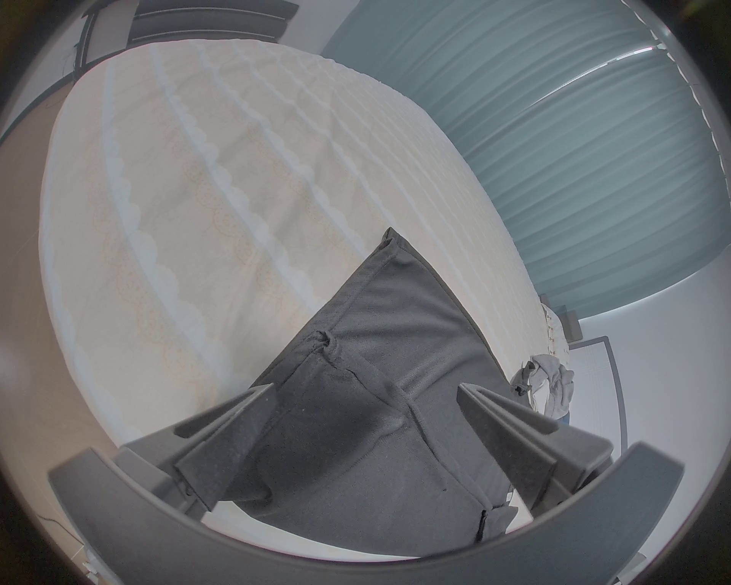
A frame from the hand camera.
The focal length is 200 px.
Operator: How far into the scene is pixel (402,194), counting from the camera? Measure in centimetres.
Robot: About 28.4 centimetres from the camera.
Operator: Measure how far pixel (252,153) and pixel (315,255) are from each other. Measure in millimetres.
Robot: It's about 121 millimetres.
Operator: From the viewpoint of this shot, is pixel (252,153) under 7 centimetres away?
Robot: no
